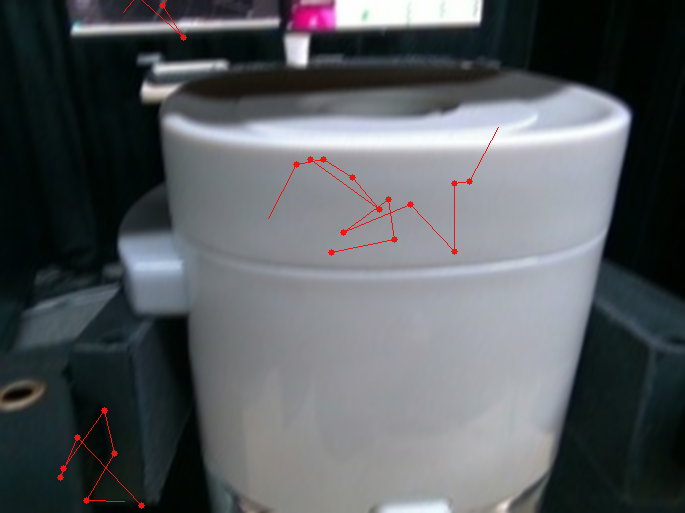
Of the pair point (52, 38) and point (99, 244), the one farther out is point (99, 244).
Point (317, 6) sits 1.78 m from the camera.
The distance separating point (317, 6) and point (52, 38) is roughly 0.88 m.
